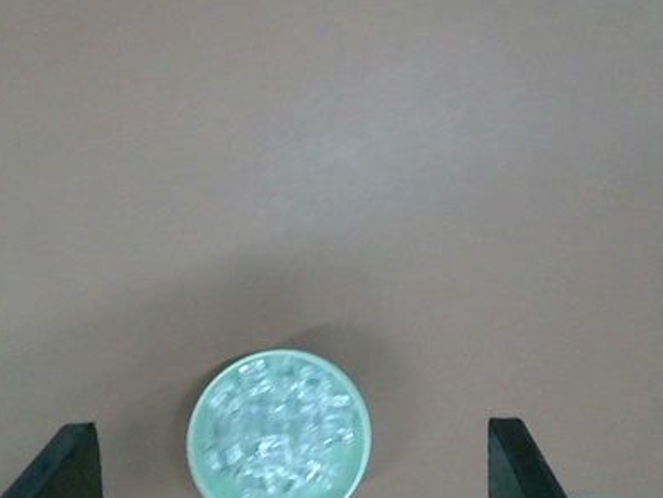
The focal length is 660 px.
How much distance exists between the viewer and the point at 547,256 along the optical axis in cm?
56.5

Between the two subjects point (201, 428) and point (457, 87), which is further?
point (457, 87)

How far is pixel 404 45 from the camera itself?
55.2 cm

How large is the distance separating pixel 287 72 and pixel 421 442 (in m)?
0.329

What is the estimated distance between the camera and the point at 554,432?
0.570 metres

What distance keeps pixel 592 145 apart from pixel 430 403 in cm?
26.1

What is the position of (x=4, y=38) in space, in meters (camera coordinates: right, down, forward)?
(-0.271, -0.174, 0.532)

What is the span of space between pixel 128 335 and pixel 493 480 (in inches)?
17.47

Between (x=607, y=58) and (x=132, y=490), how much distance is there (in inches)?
21.32

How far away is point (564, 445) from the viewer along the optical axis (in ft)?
1.871

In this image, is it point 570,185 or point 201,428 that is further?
point 570,185

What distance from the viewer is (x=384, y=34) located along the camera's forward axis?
55.1 centimetres

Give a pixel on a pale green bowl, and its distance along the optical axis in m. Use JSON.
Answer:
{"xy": [201, 459], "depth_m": 0.512}

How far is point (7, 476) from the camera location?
54.3 cm

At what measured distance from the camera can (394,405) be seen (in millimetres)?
560

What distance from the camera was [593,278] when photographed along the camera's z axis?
568 millimetres

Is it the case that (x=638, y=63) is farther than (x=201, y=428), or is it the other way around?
(x=638, y=63)

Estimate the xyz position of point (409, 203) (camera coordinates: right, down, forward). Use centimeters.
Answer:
(6.6, -3.9, 55.6)
